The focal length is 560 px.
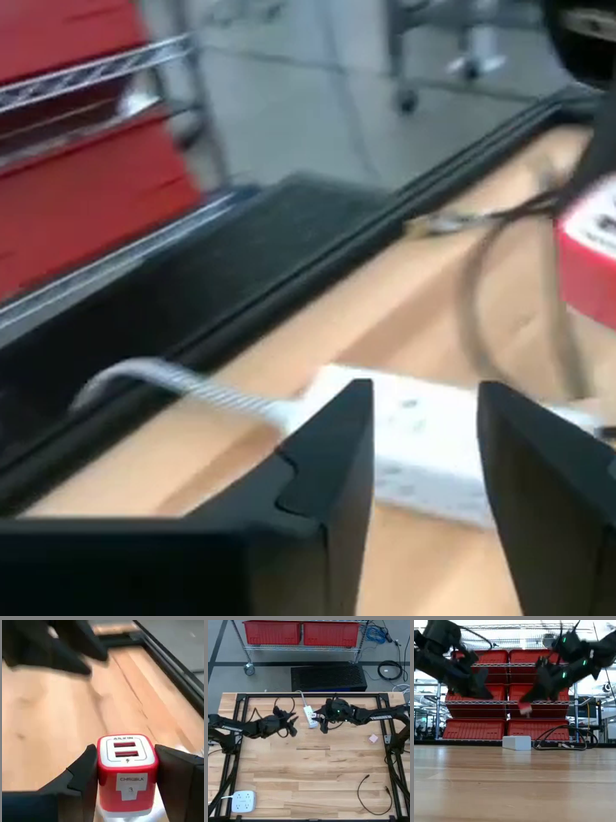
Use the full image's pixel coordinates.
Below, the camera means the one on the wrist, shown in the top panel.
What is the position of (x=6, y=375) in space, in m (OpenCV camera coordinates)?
(-0.314, 0.071, 0.624)

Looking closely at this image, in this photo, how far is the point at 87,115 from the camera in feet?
3.865

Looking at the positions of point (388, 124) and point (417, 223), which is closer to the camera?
point (417, 223)

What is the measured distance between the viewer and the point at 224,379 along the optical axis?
341 millimetres

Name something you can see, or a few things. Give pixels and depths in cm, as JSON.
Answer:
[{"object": "power strip", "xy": [420, 448], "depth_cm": 23.1}]

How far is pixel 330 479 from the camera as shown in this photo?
6.6 cm

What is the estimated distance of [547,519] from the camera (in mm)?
70

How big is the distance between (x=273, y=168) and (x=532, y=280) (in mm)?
2069

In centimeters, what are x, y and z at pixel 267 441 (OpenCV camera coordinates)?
(-2.0, 7.0, 29.8)

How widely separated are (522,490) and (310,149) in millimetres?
2474

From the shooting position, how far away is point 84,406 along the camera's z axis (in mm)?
319

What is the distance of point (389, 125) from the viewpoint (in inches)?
99.78

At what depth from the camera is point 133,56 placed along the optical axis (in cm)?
104.2

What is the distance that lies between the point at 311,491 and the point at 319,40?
14.058 ft

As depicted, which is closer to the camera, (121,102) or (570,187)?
(570,187)

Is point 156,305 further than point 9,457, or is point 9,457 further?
point 156,305

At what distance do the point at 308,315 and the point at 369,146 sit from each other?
2.131m

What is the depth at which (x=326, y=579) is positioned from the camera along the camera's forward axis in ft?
0.192
